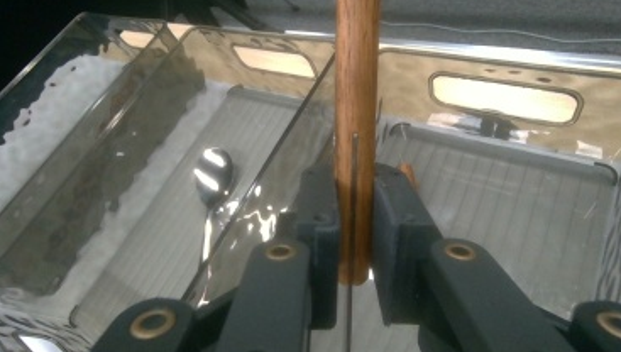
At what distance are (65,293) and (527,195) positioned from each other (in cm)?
34.8

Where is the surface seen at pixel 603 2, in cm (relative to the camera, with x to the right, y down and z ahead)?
(89.3, -52.9, 108.4)

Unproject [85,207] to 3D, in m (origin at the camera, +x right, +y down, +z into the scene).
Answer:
(-0.174, 0.024, 0.287)

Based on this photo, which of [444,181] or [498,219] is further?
[444,181]

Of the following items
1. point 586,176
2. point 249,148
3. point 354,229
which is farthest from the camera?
point 249,148

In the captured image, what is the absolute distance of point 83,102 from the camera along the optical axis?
1.445 ft

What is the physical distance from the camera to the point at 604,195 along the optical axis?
0.717 ft

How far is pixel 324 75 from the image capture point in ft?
0.784

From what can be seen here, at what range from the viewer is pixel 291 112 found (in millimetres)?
335

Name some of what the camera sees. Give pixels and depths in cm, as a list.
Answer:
- wooden-handled knife [357, 92]: 8.2 cm

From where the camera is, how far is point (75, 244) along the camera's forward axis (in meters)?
0.288

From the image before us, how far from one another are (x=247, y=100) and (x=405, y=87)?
0.556 ft

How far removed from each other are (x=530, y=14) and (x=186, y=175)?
1.280m

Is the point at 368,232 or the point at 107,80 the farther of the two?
the point at 107,80

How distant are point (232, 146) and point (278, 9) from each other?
4.657 feet

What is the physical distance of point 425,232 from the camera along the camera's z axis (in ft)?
0.236

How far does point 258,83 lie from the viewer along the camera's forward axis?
0.355 m

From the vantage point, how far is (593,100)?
189 millimetres
